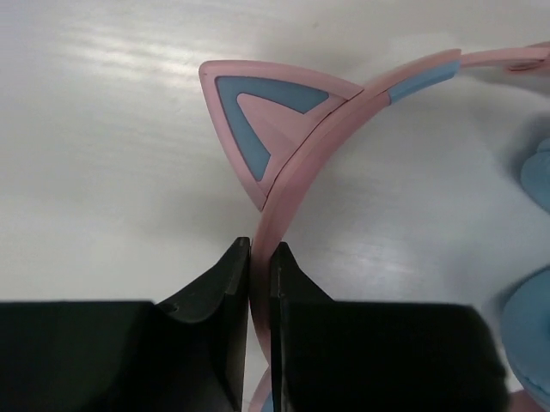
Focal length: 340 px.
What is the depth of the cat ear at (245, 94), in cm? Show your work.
Physical size ≈ 4.3 cm
Edge pixels: (207, 62), (303, 142)
Size in the image = sqrt((303 - 207)^2 + (142 - 62)^2) = 125 px
Distance = focal length * physical size / size in the image = 340 * 4.3 / 125 = 11.7 cm
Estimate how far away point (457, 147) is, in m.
0.157
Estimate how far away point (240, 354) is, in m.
0.114
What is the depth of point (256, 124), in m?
0.115
